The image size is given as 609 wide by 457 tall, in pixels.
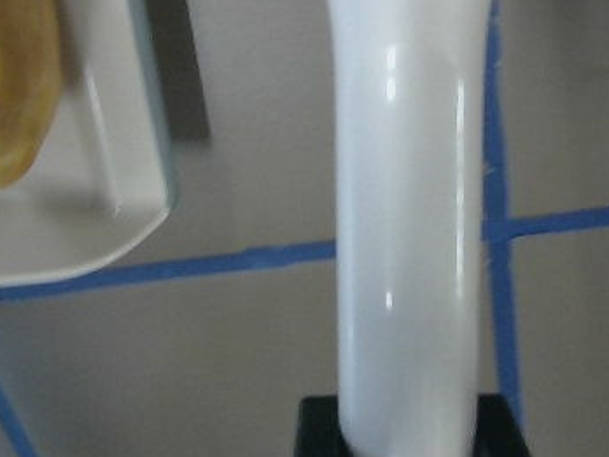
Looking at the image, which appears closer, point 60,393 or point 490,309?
point 490,309

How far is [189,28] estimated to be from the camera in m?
0.27

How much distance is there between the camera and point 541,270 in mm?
322

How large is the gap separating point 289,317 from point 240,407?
61 mm

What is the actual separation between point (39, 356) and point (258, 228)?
125 millimetres

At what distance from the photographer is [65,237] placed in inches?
12.53

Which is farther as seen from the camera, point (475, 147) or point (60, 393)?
point (60, 393)

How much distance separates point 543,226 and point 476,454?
0.18 metres

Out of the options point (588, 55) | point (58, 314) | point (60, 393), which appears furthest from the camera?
point (60, 393)

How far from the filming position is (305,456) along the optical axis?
0.450 feet

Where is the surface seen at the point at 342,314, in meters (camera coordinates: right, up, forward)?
(0.007, -0.015, 0.140)

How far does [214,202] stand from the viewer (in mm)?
315

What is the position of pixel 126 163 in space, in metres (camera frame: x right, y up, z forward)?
(-0.066, 0.024, 0.305)

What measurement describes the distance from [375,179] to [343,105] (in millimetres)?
13

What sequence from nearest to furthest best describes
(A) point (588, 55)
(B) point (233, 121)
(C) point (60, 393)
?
(A) point (588, 55)
(B) point (233, 121)
(C) point (60, 393)

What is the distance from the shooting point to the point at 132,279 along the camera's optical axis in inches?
13.43

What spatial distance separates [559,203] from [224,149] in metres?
0.13

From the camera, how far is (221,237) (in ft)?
1.07

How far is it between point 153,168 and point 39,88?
0.222 ft

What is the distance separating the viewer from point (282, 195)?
0.31 meters

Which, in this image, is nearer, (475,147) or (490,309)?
(475,147)

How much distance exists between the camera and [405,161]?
127mm

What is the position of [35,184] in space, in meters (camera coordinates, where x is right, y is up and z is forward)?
(-0.102, 0.017, 0.313)
